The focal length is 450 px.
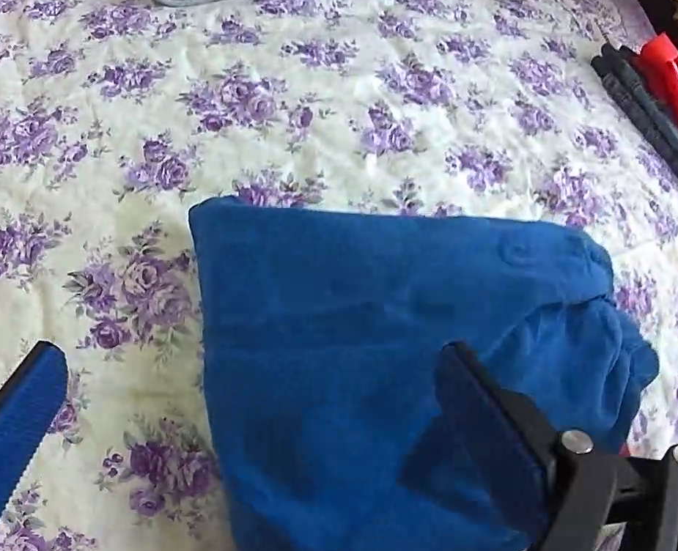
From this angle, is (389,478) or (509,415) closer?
(509,415)

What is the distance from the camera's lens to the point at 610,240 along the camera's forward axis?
304 mm

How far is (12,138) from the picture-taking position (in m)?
0.246

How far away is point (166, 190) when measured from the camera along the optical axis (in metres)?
0.257

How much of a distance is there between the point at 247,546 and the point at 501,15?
0.563m

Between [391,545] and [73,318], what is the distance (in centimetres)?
18.6

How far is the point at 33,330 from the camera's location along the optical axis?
0.197 metres

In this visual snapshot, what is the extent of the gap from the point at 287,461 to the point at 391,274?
8.7 cm

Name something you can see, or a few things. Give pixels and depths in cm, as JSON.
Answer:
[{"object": "floral bedspread", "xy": [109, 150], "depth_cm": 26.2}]

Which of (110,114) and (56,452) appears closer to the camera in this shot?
(56,452)

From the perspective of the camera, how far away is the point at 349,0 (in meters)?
0.398

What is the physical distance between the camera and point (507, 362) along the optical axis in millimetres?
182

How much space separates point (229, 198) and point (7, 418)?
20.3 centimetres

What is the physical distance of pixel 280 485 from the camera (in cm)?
16.1

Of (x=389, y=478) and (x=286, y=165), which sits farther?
(x=286, y=165)

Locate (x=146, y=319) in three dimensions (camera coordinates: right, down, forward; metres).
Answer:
(-0.097, 0.024, 0.216)

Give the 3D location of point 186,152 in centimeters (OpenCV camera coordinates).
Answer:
(-9.7, -7.8, 26.9)

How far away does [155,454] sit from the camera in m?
0.187
